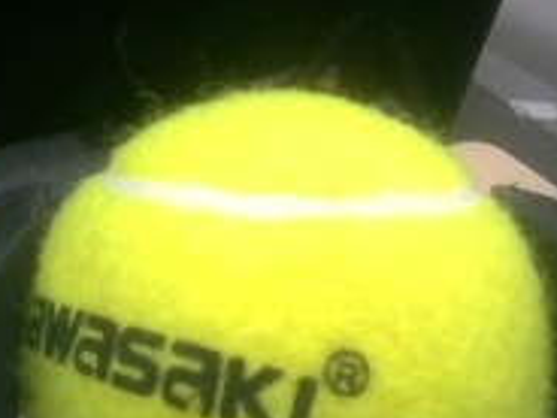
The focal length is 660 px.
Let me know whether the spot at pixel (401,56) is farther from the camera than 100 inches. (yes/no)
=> no
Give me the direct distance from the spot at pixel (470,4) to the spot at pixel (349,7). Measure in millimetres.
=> 270 millimetres
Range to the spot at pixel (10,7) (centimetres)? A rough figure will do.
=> 104 centimetres
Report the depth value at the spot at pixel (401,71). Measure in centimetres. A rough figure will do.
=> 141 centimetres
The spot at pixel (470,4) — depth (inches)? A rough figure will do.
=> 49 inches
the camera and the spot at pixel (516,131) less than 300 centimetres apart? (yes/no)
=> yes
